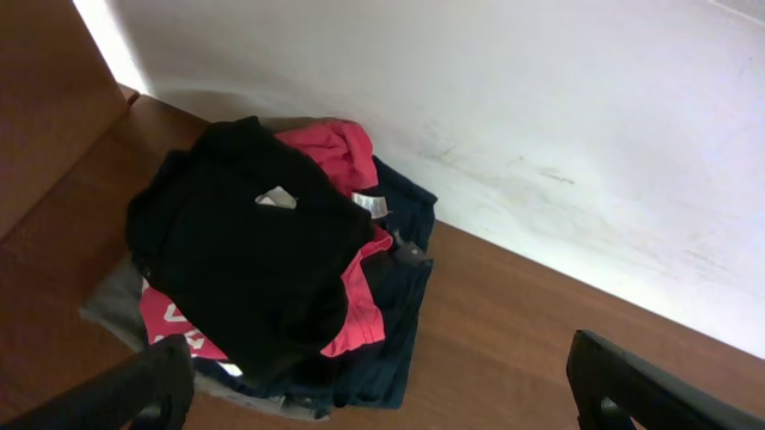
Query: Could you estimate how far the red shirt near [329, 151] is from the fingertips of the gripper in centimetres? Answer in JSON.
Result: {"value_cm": 34.5}
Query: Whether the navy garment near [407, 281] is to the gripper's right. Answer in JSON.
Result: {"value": true}
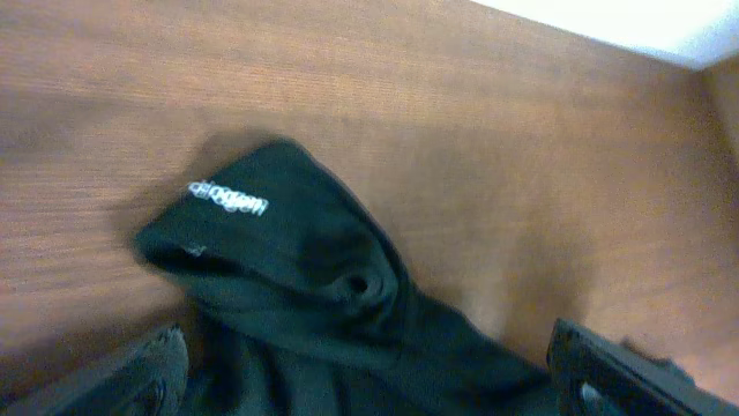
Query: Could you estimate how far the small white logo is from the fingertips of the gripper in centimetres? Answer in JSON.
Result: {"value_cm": 13.7}
